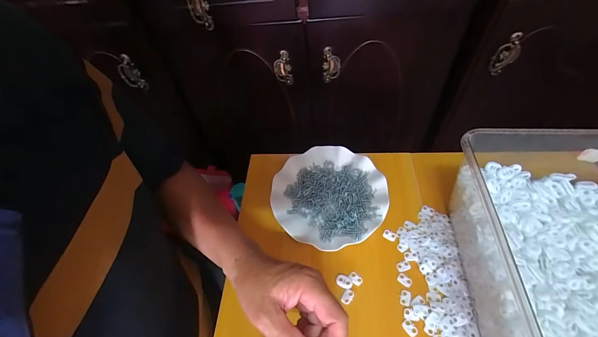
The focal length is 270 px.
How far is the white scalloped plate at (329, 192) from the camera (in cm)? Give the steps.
Edges: (269, 198), (389, 198)
Real size ≈ 19.7 cm
Size in the image = 389 - 269 = 120 px
Depth = focal length · real size / size in the image = 270 · 19.7 / 120 = 44.3 cm
